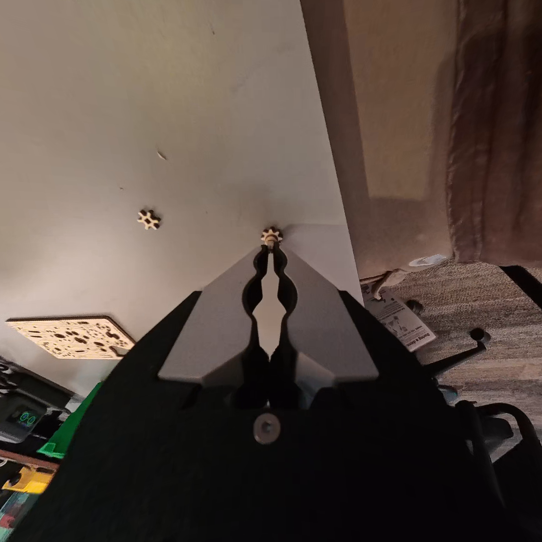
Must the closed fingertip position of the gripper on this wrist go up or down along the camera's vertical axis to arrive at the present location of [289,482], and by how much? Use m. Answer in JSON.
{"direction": "down", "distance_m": 0.054}

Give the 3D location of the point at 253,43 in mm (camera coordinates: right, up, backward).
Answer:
(-8, 97, -97)

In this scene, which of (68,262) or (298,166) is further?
(68,262)

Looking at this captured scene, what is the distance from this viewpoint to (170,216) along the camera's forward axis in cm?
16.0

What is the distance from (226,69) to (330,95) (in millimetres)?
52

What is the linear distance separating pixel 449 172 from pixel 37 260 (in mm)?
345

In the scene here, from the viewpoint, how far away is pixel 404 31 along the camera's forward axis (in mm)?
106

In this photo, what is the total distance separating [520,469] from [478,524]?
3.804 feet

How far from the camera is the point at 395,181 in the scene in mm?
161

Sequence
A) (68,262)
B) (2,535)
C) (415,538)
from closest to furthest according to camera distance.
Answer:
1. (415,538)
2. (68,262)
3. (2,535)

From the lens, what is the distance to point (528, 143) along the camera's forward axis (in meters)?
0.13

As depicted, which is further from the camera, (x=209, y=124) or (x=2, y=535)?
(x=2, y=535)

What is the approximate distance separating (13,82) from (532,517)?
1286 millimetres

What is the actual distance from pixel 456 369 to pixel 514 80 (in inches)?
67.42

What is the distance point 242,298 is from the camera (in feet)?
0.30

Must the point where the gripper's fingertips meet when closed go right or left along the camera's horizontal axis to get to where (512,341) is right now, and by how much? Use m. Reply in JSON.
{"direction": "right", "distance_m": 1.201}

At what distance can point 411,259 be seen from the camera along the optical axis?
0.690 ft

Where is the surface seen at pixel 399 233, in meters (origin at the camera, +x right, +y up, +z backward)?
(0.108, 0.031, -0.191)

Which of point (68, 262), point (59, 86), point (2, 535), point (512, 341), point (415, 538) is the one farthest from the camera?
point (2, 535)

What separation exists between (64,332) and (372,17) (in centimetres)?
40.7

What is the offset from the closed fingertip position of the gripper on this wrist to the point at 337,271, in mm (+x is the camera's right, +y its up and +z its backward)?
(50, -15, -19)

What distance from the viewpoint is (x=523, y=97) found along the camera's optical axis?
123 millimetres

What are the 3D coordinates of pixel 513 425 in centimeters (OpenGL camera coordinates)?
(187.5, -119.3, -175.6)

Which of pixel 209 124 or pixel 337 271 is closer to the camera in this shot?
pixel 209 124

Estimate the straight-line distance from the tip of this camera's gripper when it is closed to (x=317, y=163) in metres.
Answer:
0.06

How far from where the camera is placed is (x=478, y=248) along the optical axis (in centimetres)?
19.4

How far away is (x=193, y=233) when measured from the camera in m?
0.17
